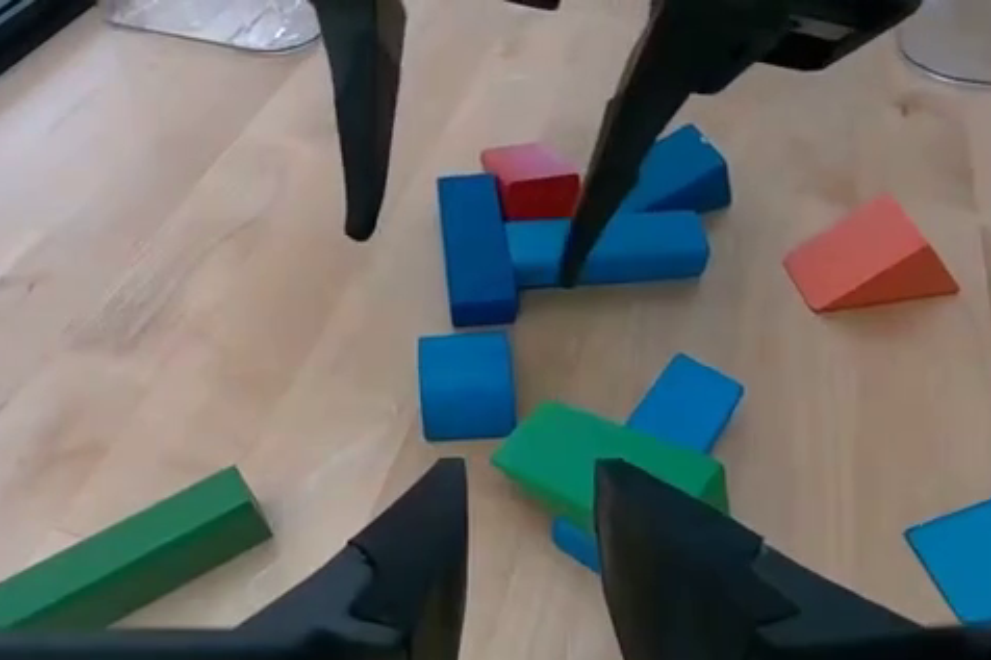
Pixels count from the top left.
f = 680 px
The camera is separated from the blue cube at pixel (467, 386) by 21.7 centimeters.
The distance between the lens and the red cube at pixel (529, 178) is 26.4 centimeters.
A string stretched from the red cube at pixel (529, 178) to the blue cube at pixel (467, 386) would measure 9.7 centimeters.
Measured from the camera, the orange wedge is 24.2 centimeters away.
